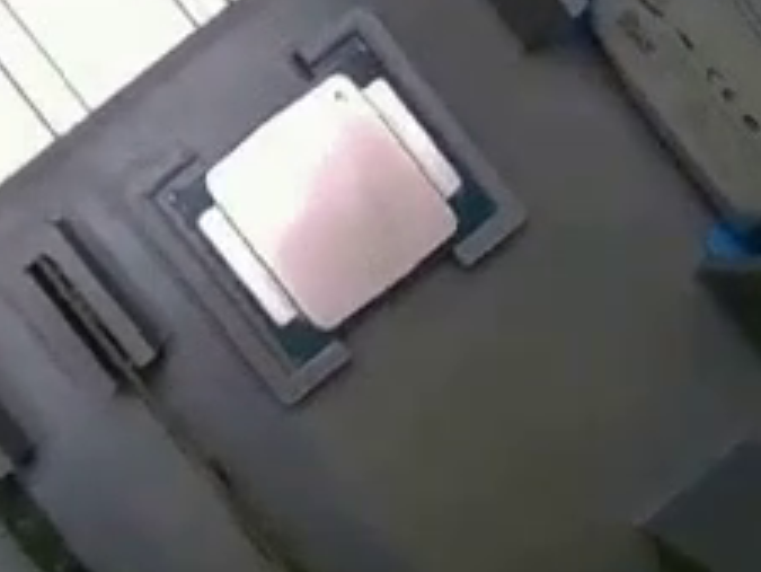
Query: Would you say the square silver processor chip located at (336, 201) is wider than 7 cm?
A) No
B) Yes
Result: A)
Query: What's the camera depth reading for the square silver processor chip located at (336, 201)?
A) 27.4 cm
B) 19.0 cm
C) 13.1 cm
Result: A)
